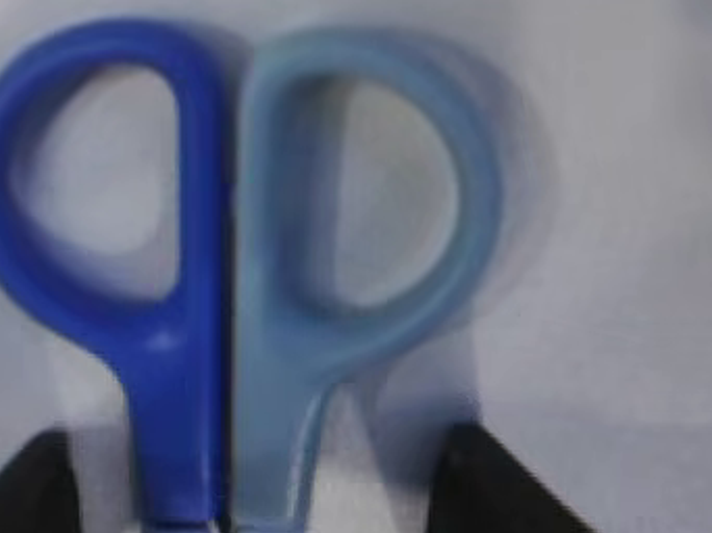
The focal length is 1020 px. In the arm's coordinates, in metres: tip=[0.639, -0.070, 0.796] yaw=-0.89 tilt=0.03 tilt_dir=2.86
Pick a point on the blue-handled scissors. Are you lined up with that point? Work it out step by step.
Blue-handled scissors: at (230, 286)
Where the gripper would land: (248, 458)
Gap right in the picture ≈ -0.002 m
Gap up in the picture ≈ 0.026 m
Picture right, in the arm's axes = (cos(yaw), sin(yaw)) = (cos(-0.89), sin(-0.89)) = (0.629, -0.777)
Picture up, in the arm's axes = (-sin(yaw), cos(yaw)) = (0.777, 0.629)
Move = gap right × picture right + gap up × picture up = -0.002 × (0.629, -0.777) + 0.026 × (0.777, 0.629) = (0.019, 0.018) m
Goal = tip + move = (0.639, -0.070) + (0.019, 0.018) = (0.658, -0.052) m
Length of the move = √(0.019² + 0.018²) = 0.026 m
Lined up (within 0.02 m)? 0.026 ≥ 0.02, so no
